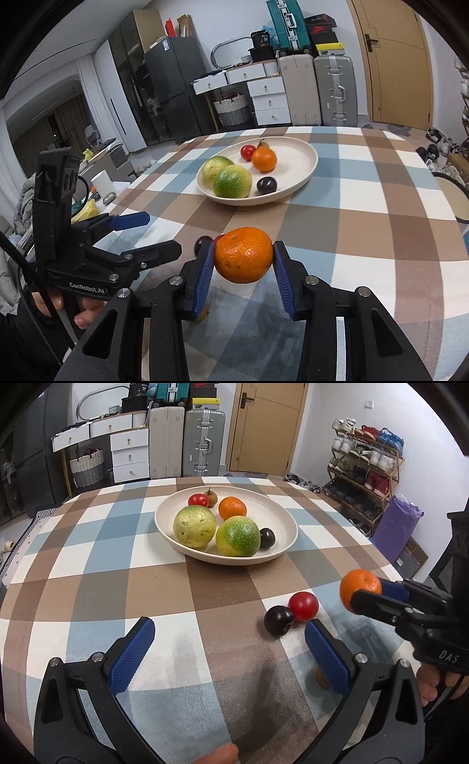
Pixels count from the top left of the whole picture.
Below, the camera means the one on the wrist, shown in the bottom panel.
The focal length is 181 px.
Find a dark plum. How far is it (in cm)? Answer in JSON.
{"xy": [278, 620], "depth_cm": 13.8}
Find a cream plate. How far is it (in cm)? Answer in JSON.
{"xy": [281, 512], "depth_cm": 27.4}
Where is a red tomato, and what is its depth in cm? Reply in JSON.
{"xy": [303, 606], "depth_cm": 14.4}
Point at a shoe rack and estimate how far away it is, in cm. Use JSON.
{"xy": [366, 462], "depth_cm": 91.6}
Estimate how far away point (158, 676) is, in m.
0.110
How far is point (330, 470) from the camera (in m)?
1.302
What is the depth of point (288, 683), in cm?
11.7
